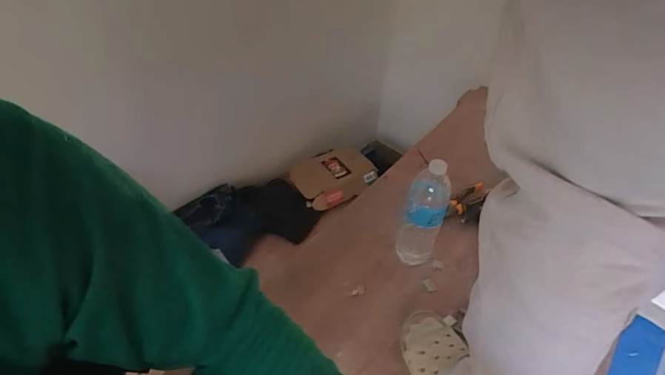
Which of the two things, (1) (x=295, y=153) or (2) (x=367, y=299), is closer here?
(2) (x=367, y=299)

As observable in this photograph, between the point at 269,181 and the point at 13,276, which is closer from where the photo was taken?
the point at 13,276

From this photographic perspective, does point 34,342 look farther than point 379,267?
No

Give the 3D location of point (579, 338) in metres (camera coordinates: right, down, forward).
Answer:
(0.212, 0.130, 0.356)

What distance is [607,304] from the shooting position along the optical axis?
1.095 feet

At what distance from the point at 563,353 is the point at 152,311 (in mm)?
350

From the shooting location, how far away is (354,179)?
5.531ft

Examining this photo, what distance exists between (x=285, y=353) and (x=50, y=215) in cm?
23.0

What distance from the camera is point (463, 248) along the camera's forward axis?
904mm

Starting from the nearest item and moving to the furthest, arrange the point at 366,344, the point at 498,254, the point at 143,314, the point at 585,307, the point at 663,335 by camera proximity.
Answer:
the point at 143,314 < the point at 585,307 < the point at 498,254 < the point at 366,344 < the point at 663,335

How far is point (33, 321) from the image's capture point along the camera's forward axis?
21.8 centimetres

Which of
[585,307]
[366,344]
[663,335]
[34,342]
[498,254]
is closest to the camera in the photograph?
[34,342]

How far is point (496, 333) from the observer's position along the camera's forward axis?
0.407 metres

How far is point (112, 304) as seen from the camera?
0.265 metres

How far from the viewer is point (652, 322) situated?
1.471 m

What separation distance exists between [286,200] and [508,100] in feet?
4.250

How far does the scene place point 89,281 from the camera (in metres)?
0.243

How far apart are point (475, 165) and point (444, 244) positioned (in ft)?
1.038

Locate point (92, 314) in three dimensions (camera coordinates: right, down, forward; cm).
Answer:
(-14.8, 7.9, 25.6)

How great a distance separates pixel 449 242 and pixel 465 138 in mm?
337

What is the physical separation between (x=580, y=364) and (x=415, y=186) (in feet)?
1.505

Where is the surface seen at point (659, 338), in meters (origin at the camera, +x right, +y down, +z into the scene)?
(1.160, 0.534, 1.469)

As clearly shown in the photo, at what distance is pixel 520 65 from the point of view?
0.312 meters
